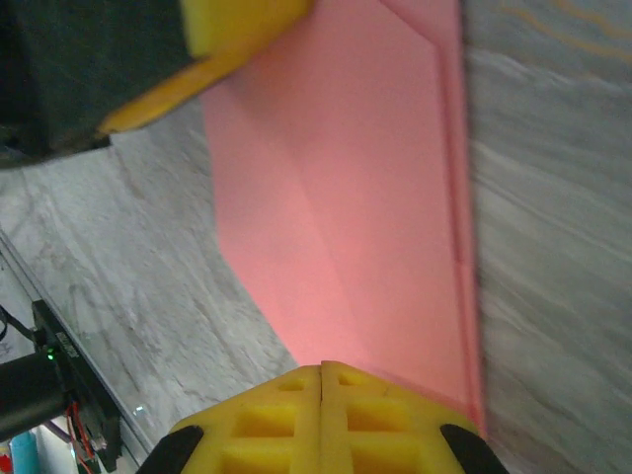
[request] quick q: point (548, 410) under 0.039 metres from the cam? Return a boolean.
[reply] false
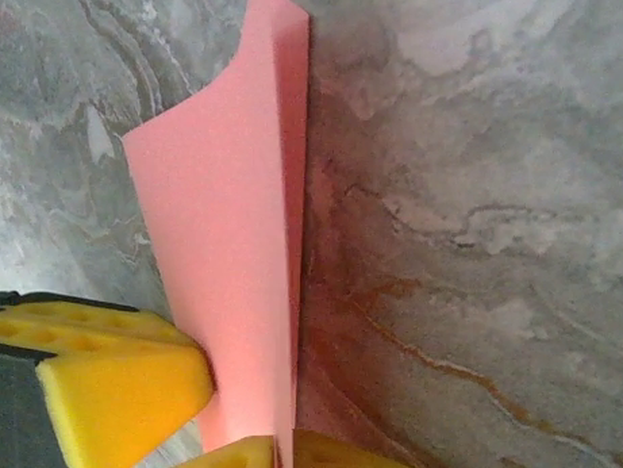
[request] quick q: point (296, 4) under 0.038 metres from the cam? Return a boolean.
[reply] false
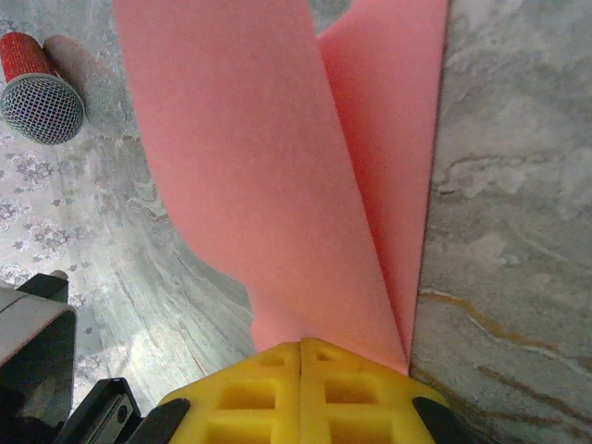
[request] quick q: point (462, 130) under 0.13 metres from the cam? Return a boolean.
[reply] true
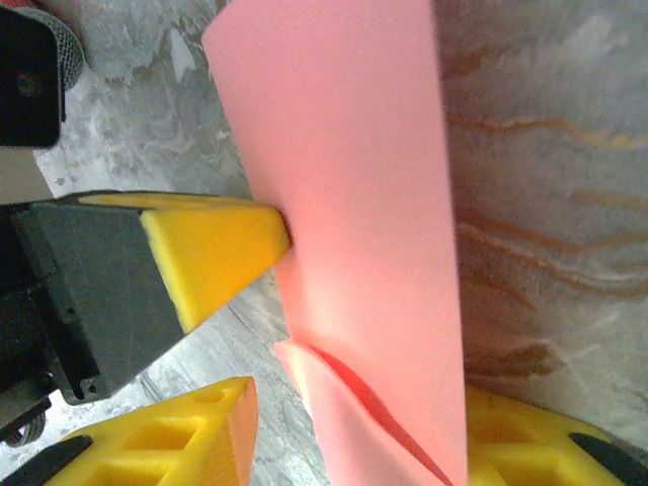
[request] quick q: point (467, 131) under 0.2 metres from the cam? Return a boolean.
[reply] true
